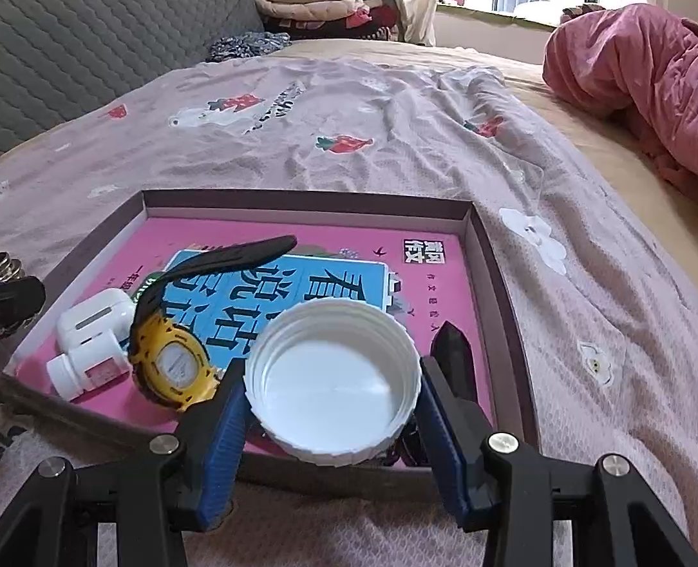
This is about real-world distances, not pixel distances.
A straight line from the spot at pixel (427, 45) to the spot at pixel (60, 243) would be 248.7 cm long.
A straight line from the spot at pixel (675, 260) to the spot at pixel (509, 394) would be 32.5 cm long.
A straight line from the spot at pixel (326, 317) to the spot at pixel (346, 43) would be 166.0 cm long.
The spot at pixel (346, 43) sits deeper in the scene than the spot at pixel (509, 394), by 125.7 cm.
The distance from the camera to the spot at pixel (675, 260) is 32.6 cm.
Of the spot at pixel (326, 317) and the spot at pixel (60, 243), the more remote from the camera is the spot at pixel (60, 243).
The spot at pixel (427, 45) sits 214.7 cm from the camera.
